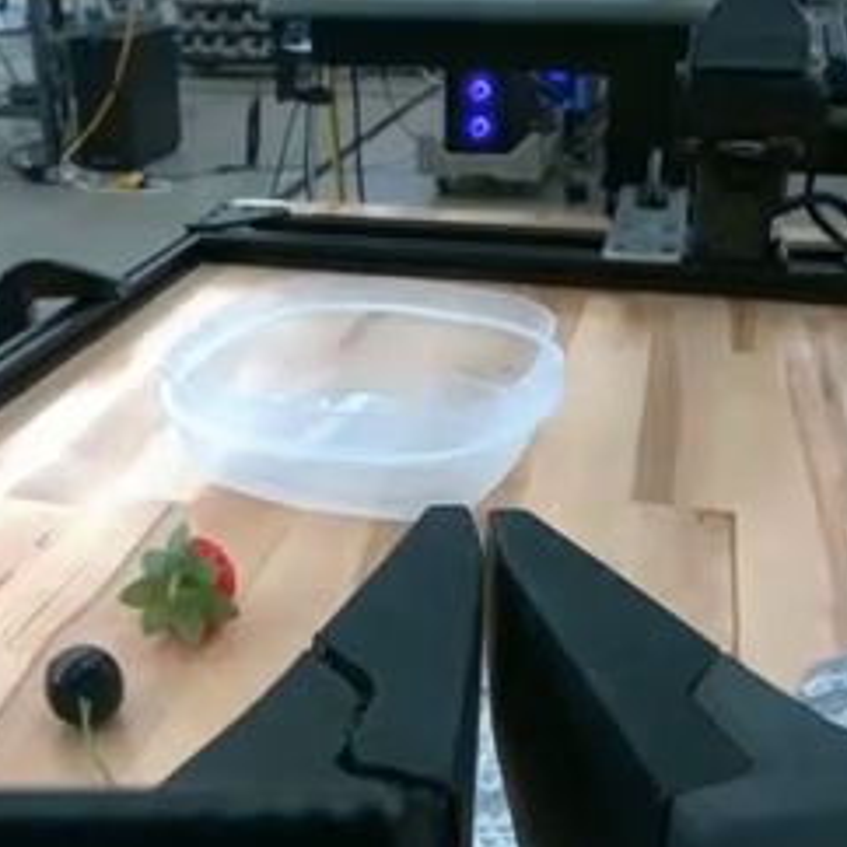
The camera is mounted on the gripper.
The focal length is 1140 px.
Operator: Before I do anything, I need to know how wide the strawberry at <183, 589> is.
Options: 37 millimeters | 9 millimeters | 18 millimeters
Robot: 37 millimeters
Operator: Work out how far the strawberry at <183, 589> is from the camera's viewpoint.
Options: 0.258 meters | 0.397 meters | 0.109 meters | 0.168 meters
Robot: 0.397 meters
